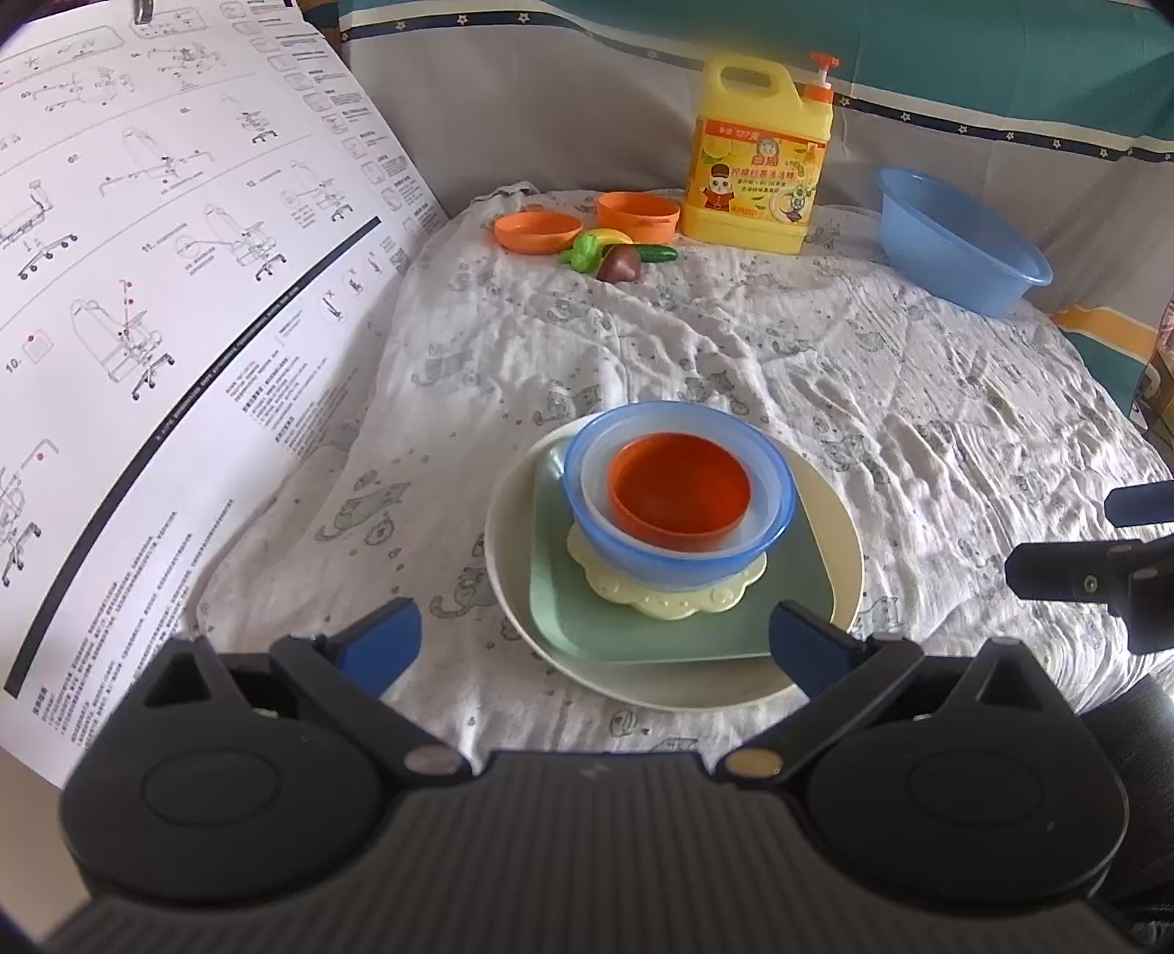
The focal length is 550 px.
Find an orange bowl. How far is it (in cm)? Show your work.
Location: (679, 494)
Edges: (606, 480), (748, 504)
Size in the image = √((748 − 606)² + (504 − 480)²) = 144 px
Real size ≈ 6.6 cm
Distance from the camera = focal length × real size / size in the image = 550 × 6.6 / 144 = 25.2 cm
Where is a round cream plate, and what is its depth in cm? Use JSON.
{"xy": [844, 544], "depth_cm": 25.8}
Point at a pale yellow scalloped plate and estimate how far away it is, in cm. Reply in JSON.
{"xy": [665, 596], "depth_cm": 23.7}
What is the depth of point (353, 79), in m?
0.57
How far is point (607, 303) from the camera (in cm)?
45.3
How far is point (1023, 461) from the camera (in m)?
0.35
